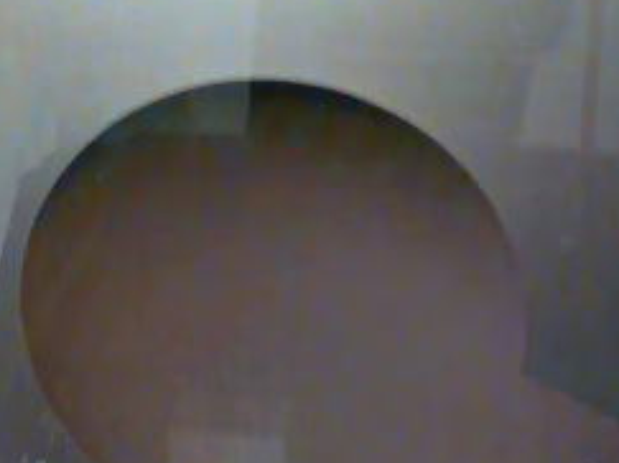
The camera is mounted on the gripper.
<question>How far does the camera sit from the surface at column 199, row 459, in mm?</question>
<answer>79 mm.</answer>
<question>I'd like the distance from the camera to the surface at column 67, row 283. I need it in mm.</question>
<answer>74 mm.</answer>
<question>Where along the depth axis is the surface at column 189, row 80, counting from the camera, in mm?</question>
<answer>68 mm.</answer>
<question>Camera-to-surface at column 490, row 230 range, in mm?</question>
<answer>71 mm.</answer>
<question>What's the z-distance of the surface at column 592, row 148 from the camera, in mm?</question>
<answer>69 mm.</answer>
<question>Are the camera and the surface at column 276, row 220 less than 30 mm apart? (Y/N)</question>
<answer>N.</answer>
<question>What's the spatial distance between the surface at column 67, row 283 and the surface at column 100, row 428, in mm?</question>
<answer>15 mm.</answer>
